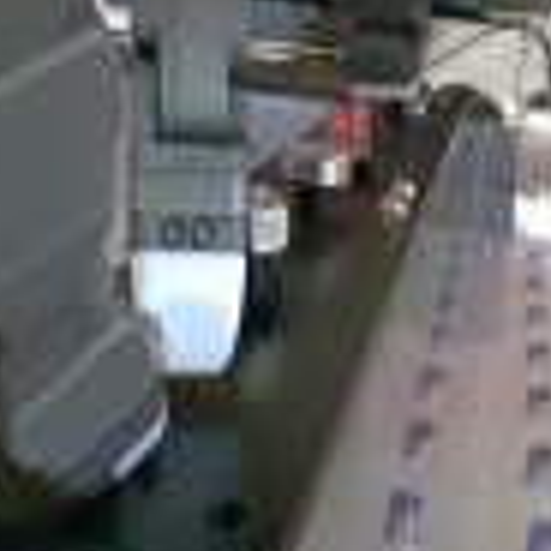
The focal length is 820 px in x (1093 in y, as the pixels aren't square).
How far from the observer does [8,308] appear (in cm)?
8.5

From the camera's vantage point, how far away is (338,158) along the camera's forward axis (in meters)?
0.269

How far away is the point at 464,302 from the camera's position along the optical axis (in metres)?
0.236

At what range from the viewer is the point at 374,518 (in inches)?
5.63

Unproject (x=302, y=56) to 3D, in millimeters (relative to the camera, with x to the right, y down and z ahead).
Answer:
(44, -258, 1295)

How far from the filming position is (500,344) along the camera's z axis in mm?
211

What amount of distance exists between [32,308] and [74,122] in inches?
0.65

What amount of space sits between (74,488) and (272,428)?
40 mm

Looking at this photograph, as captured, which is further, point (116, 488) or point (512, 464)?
point (512, 464)

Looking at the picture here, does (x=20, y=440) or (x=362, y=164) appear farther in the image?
(x=362, y=164)

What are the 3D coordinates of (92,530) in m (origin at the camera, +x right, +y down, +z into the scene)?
(-0.027, 0.028, 0.123)

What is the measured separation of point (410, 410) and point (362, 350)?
0.050 ft

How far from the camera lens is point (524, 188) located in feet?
1.193

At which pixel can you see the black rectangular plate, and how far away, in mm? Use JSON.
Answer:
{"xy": [338, 314], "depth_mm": 201}

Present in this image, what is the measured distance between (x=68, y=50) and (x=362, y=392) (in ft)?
0.393

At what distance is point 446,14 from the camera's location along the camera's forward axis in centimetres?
114.0

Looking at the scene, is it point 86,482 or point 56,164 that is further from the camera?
point 86,482

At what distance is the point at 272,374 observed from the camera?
0.558 feet

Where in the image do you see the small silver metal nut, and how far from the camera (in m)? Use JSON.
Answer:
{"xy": [272, 224], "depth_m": 0.205}
